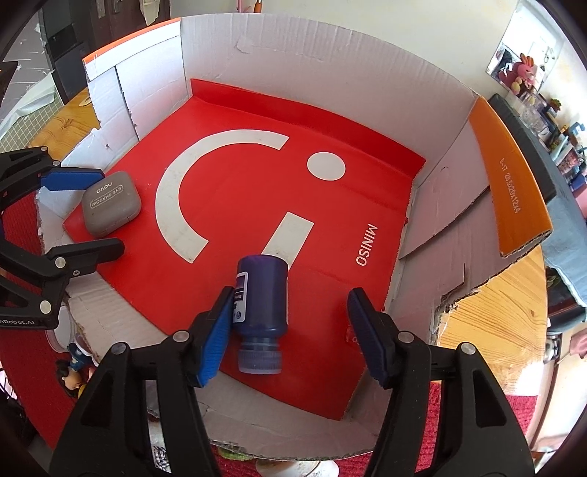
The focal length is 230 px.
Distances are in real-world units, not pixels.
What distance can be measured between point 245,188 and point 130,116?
0.483 ft

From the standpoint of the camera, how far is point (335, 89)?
15.6 cm

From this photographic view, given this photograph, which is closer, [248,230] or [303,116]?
[248,230]

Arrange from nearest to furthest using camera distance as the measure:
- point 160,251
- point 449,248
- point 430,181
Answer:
point 449,248, point 160,251, point 430,181

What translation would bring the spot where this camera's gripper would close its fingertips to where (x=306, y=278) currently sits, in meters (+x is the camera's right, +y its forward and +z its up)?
(0.008, 0.007, 0.010)

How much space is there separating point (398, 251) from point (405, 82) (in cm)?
12.7

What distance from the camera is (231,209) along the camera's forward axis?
15.4cm

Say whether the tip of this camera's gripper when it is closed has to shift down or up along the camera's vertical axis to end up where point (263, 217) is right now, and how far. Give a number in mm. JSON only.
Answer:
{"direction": "up", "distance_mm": 48}

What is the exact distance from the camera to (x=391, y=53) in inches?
4.37

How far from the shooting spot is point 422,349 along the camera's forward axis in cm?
6.4

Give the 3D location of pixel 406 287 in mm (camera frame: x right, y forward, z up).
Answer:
(73, 128, -34)

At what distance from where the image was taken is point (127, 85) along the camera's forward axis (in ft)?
0.43

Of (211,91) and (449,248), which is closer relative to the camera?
(449,248)

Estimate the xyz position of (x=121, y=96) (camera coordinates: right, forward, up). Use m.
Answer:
(-0.155, 0.133, 0.125)

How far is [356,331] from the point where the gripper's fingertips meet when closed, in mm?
44

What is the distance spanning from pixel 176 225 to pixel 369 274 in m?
0.13

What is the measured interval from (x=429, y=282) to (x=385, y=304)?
0.04 meters

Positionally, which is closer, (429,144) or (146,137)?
(429,144)

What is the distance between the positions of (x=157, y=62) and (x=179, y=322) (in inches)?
9.07

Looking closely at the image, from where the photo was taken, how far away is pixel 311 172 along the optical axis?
177 mm

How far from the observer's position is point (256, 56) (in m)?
0.15

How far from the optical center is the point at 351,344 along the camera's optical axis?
0.12 meters

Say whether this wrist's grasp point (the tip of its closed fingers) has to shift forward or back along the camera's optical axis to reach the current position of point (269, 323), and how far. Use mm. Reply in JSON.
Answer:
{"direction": "back", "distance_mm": 33}

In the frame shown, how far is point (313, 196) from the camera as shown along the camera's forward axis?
16.7cm

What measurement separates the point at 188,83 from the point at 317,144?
0.17 metres

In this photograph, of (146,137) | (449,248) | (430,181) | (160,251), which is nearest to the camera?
(449,248)

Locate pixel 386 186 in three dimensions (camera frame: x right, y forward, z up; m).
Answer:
(0.080, 0.176, 0.040)
